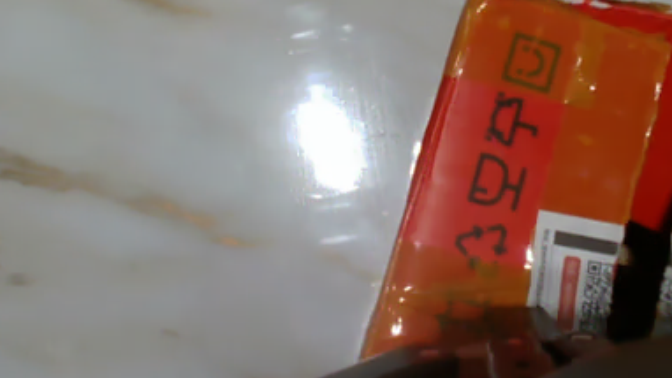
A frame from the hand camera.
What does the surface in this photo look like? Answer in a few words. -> White marble with brownish veins
What's the camera's distance to the point at (196, 308)? In cm, please. Tell me briefly. -> Maybe 36.1 centimeters.
nearer the camera? the box at (551, 157) or the point at (129, 248)
Tell me briefly. -> Looks like the box at (551, 157).
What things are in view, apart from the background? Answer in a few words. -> A taped red-orange package, dark gripper parts
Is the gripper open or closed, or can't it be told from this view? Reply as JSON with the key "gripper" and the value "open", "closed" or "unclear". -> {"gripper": "unclear"}
If you stretched a string from the point at (39, 72) straight to the white label at (584, 283), how long would it be? In cm, please. Tell me briefly. -> Straight line: 26.4 centimeters.
